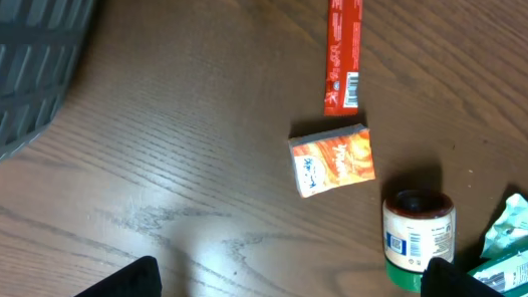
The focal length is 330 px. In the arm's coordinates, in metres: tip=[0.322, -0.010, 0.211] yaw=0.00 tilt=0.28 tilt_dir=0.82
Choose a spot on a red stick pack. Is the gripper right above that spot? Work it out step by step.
Red stick pack: at (344, 4)
Going straight down, the gripper lands at: (241, 138)
Gap right in the image ≈ 0.090 m
Gap up in the image ≈ 0.118 m
Image right, in the arm's axes = (cos(yaw), sin(yaw)) = (cos(0.00), sin(0.00)) = (1.000, 0.000)
Image up, in the arm's axes = (-sin(yaw), cos(yaw)) = (0.000, 1.000)
Move = gap right · image right + gap up · image up = 0.090 · (1.000, 0.000) + 0.118 · (0.000, 1.000) = (0.090, 0.118) m
New position = tip + move = (0.322, -0.010) + (0.090, 0.118) = (0.412, 0.108) m
Length of the move = √(0.090² + 0.118²) = 0.148 m
Lined up (within 0.02 m)? 0.148 ≥ 0.02, so no
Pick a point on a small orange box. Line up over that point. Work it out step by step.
Small orange box: at (331, 154)
Going straight down, the gripper lands at: (241, 138)
Gap right in the image ≈ 0.077 m
Gap up in the image ≈ -0.011 m
Image right, in the arm's axes = (cos(yaw), sin(yaw)) = (cos(0.00), sin(0.00)) = (1.000, 0.000)
Image up, in the arm's axes = (-sin(yaw), cos(yaw)) = (0.000, 1.000)
Move = gap right · image right + gap up · image up = 0.077 · (1.000, 0.000) + (-0.011) · (0.000, 1.000) = (0.077, -0.011) m
New position = tip + move = (0.322, -0.010) + (0.077, -0.011) = (0.399, -0.021) m
Length of the move = √(0.077² + (-0.011)²) = 0.078 m
Lined up before moving (within 0.02 m)? 0.078 ≥ 0.02, so no
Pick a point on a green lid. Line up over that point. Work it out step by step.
Green lid: at (405, 279)
Going straight down, the gripper lands at: (241, 138)
Gap right in the image ≈ 0.153 m
Gap up in the image ≈ -0.136 m
Image right, in the arm's axes = (cos(yaw), sin(yaw)) = (cos(0.00), sin(0.00)) = (1.000, 0.000)
Image up, in the arm's axes = (-sin(yaw), cos(yaw)) = (0.000, 1.000)
Move = gap right · image right + gap up · image up = 0.153 · (1.000, 0.000) + (-0.136) · (0.000, 1.000) = (0.153, -0.136) m
New position = tip + move = (0.322, -0.010) + (0.153, -0.136) = (0.475, -0.146) m
Length of the move = √(0.153² + (-0.136)²) = 0.205 m
Lined up before moving (within 0.02 m)? 0.205 ≥ 0.02, so no
